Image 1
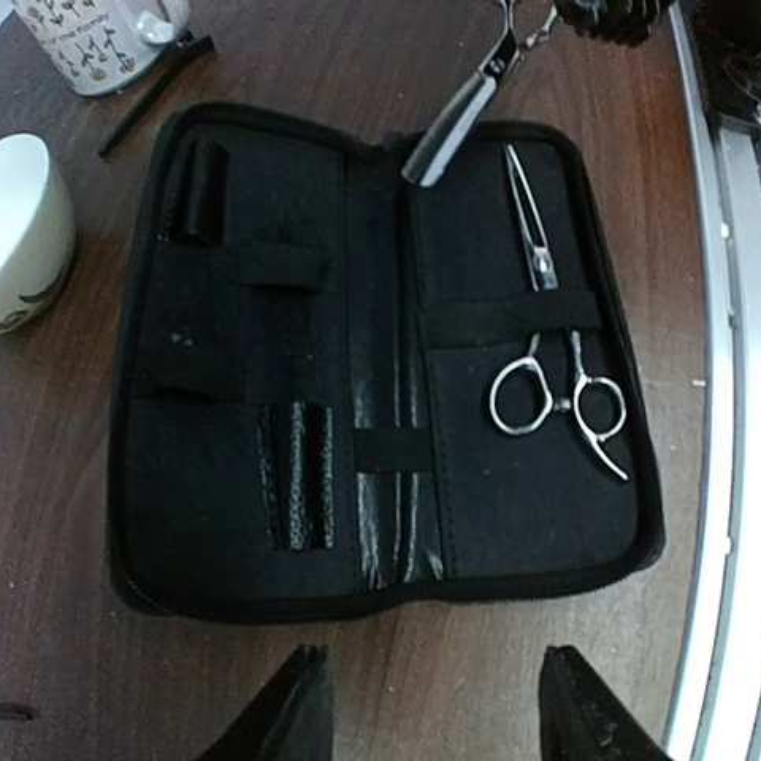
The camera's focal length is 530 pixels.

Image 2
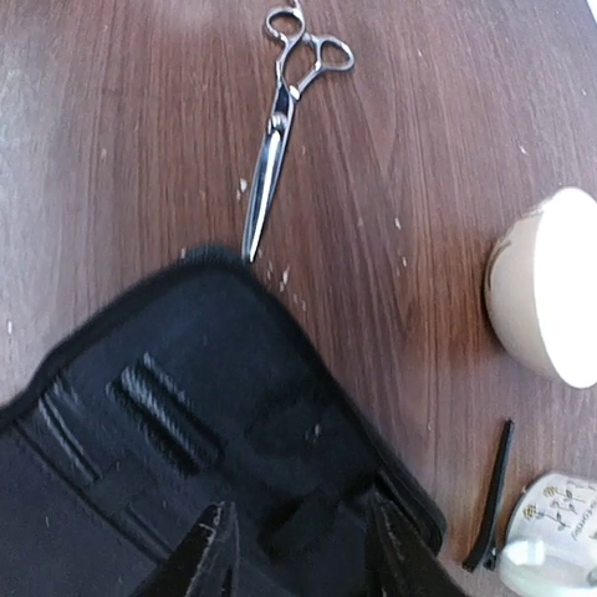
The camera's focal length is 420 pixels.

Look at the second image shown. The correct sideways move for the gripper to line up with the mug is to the right.
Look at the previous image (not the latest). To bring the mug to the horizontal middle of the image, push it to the right.
